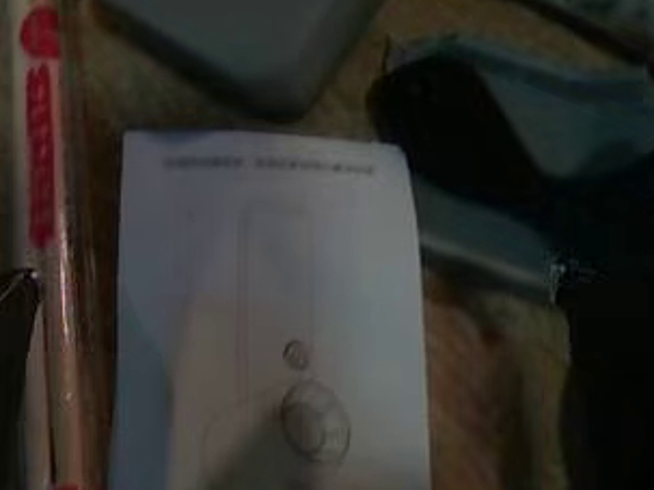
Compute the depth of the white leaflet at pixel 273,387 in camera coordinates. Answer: around 5.6 inches
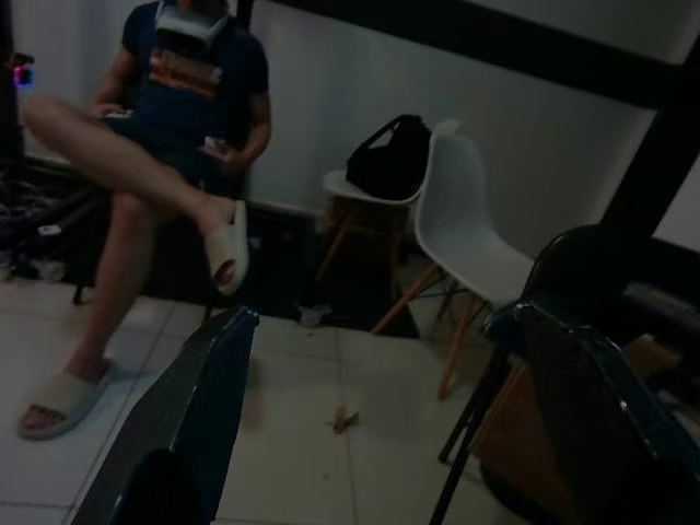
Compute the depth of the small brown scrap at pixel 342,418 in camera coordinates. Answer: around 46.8 inches
